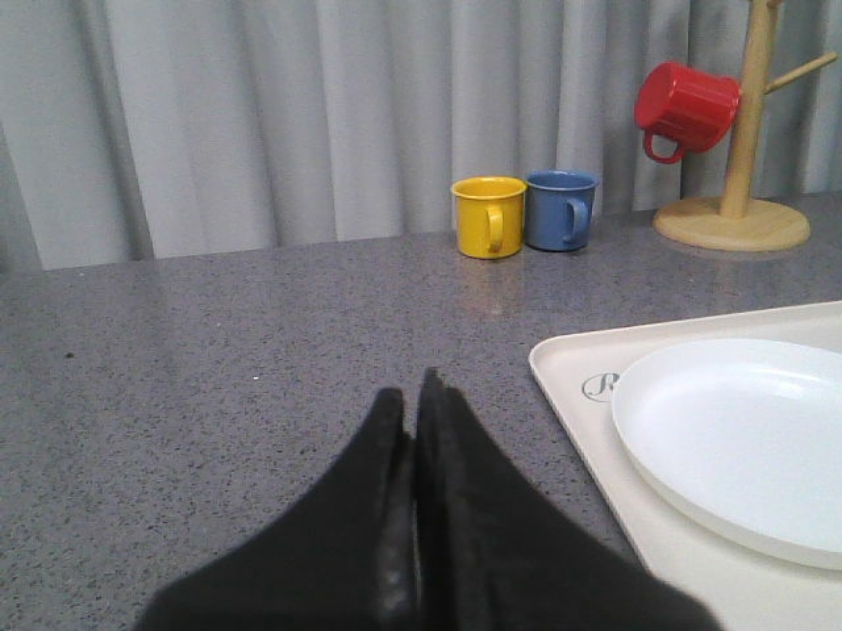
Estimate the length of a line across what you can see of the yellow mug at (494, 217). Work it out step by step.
Physical span ~ 6.7 cm
Edge pixels: (457, 217), (522, 217)
Apparent span = 522 - 457 = 65 px
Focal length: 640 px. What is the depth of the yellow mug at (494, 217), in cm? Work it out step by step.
Distance from the camera = focal length * physical span / apparent span = 640 * 6.7 / 65 = 66.0 cm
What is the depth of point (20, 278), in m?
0.682
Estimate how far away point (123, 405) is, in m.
0.447
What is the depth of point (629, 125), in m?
0.748
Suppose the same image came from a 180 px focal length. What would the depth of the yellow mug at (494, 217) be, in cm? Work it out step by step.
Distance from the camera = focal length * physical span / apparent span = 180 * 6.7 / 65 = 18.6 cm
